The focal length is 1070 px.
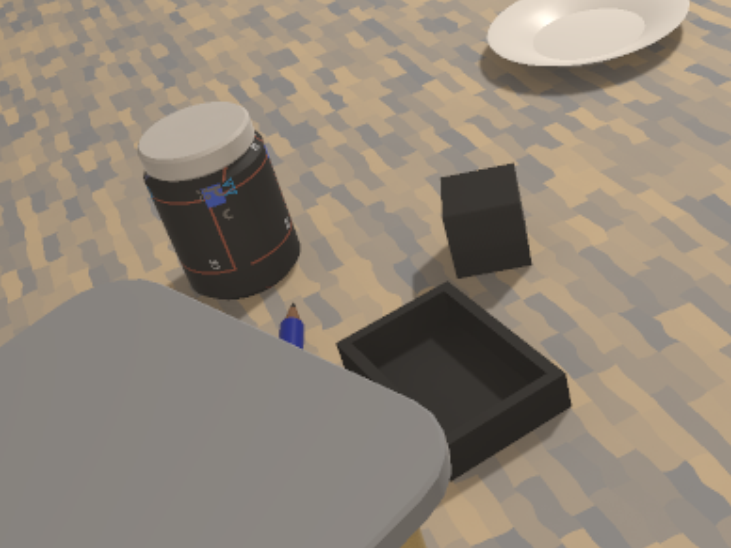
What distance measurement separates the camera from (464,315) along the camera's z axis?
1.910 feet

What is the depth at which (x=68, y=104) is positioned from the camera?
100.3 centimetres

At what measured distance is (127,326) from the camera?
0.953ft

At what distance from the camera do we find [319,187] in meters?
0.77

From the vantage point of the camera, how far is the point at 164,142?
640 mm

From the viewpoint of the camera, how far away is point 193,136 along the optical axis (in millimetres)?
637

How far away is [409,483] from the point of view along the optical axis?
8.57 inches

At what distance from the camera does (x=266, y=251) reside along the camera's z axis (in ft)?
2.17

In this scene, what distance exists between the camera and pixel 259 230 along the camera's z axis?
0.65 metres
